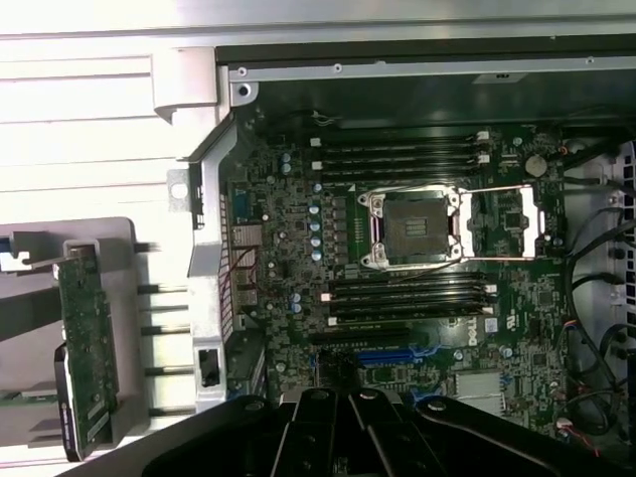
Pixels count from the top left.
Query: Tell me how far into the scene the spot at <542, 372> sits, measured from the camera. Answer in mm.
Result: 369 mm.
Query: Tell me the distance from the camera to the spot at <625, 117>. Answer in mm.
Result: 357 mm.
Query: So how far away from us is the spot at <212, 138> in this picture, in mm?
Result: 217 mm.
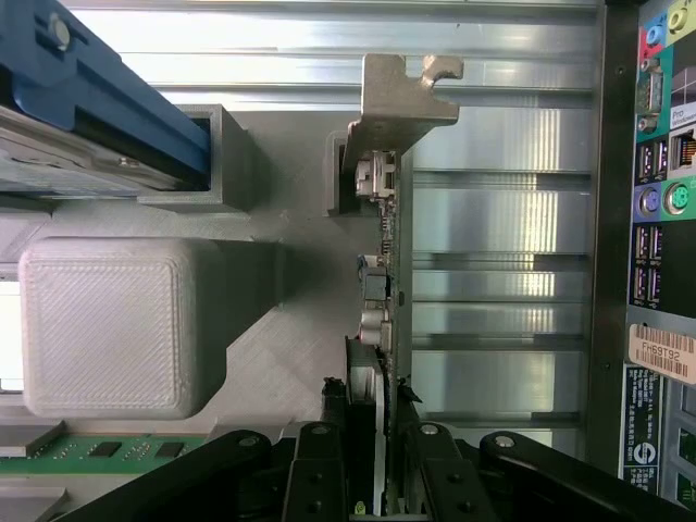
Query: Tell me how far into the scene the spot at <410, 352> sits, measured from the camera. Answer in mm.
Result: 209 mm.
Query: Tell me the distance from the camera to the spot at <238, 191>. Answer in mm.
Result: 183 mm.
Query: So how far away from us is the spot at <572, 59> in this picture, in mm?
Result: 203 mm.
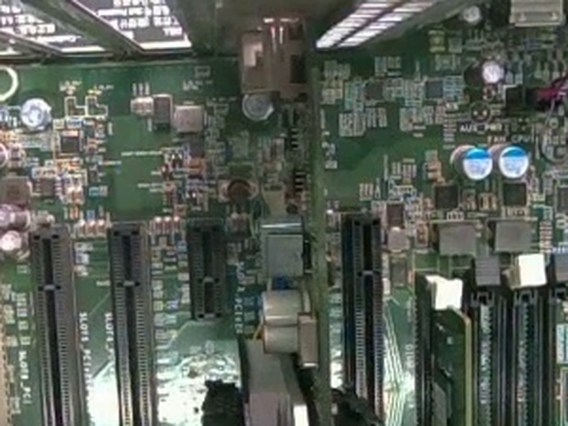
Query: Tell me how far into the scene the spot at <173, 311> sits, measured from the camera. Answer in mm.
Result: 201 mm.
Query: Tell me the distance from the camera to the spot at <353, 38>. Answer in mm.
Result: 158 mm.
Query: So how far away from us is the spot at <415, 108> in this picture, in mm?
Result: 199 mm.
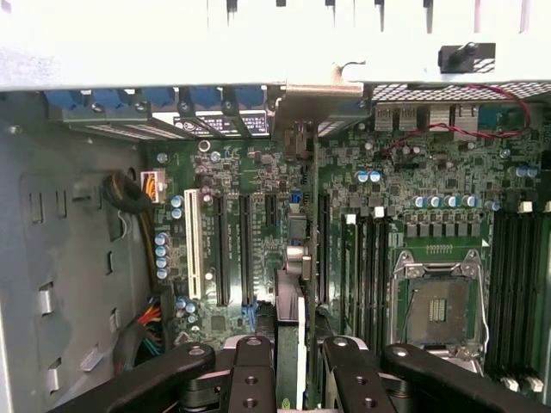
Query: Tell me how far into the scene the spot at <60, 366> sits, measured from the camera. Answer in mm.
Result: 165 mm.
Query: Tell me the distance from the camera to the spot at <415, 108>. Answer in mm.
Result: 246 mm.
Query: So how far away from us is the spot at <518, 170> in this picture, in mm?
Result: 260 mm.
